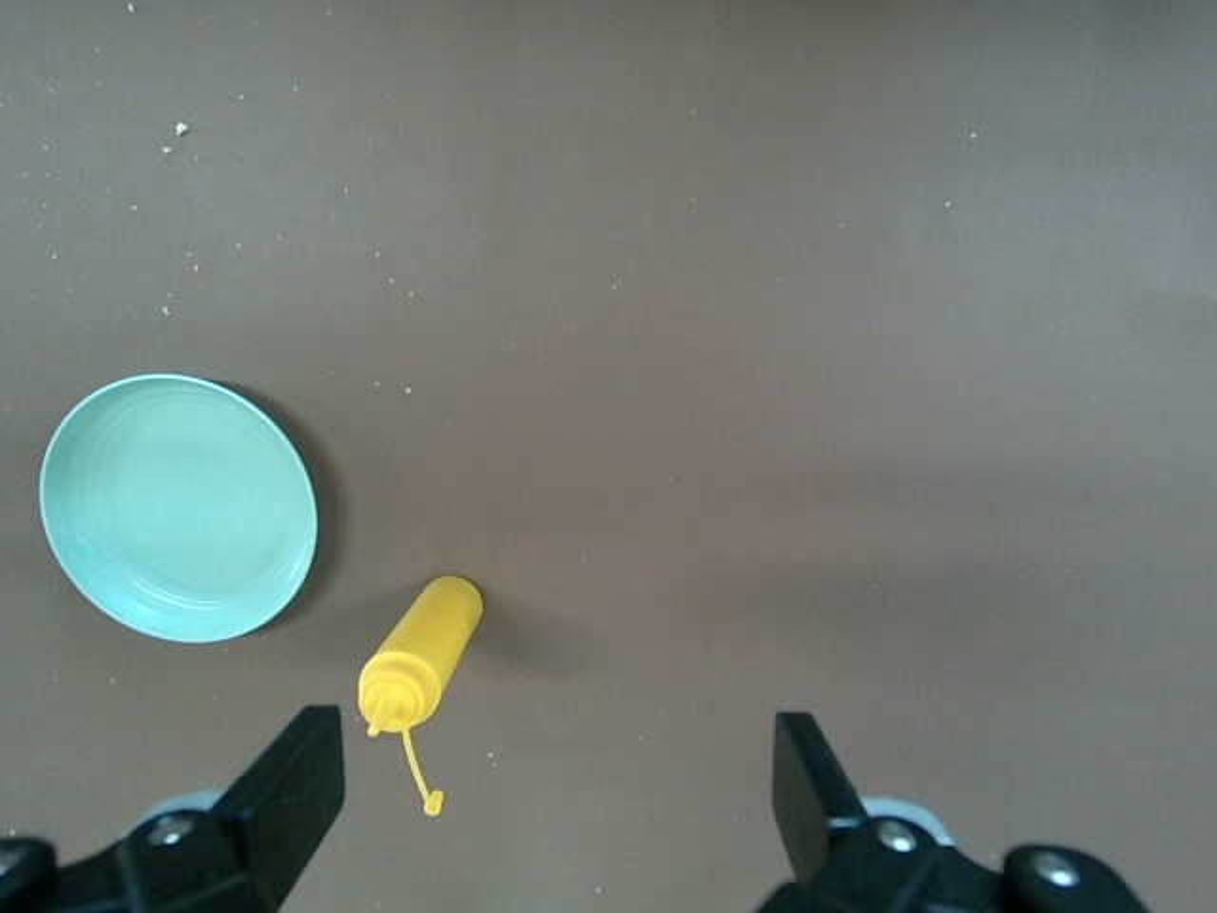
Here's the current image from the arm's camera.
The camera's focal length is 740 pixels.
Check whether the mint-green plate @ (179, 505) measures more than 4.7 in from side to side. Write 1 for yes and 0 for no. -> 1
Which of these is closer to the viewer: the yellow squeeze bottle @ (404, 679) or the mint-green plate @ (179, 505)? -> In the depth comparison of the yellow squeeze bottle @ (404, 679) and the mint-green plate @ (179, 505), the closer one is the yellow squeeze bottle.
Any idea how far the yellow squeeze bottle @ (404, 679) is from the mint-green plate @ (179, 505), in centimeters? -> The direct distance between the yellow squeeze bottle @ (404, 679) and the mint-green plate @ (179, 505) works out to 26.1 cm.
